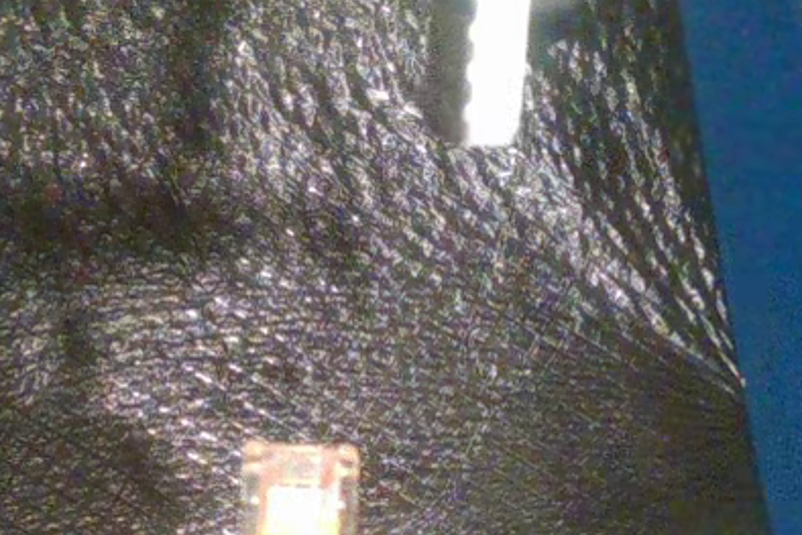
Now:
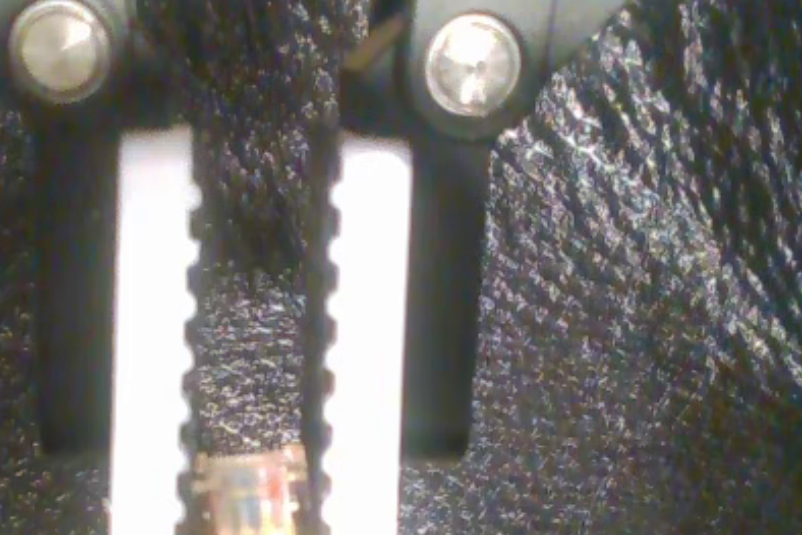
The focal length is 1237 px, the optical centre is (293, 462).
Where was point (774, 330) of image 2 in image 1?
[633, 281]
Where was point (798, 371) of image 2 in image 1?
[657, 319]
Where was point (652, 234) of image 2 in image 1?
[518, 191]
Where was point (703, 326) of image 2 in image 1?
[567, 278]
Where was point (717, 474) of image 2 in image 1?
[584, 418]
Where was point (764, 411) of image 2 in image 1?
[625, 358]
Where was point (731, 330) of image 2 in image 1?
[594, 281]
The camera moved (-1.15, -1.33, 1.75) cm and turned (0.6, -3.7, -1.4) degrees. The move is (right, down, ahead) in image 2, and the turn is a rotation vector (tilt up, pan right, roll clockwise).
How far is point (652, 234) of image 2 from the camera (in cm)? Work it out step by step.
Same point in image 1: (518, 191)
Lens distortion: small
Without the rotation = (518, 191) rotated by (-0.6, 3.7, 1.4) degrees = (608, 207)
Disparity in x = 608 - 652 = -44 px
Pixels from centre = 608 - 293 = 315 px
Depth = (focal length × move right - pixels from centre × move ahead) / disparity = (1237 × (-1.15) - 315 × 1.75) / (-44) = (-1422.55 - 551.25) / (-44) = -1973.8 / (-44) = 44.9 cm
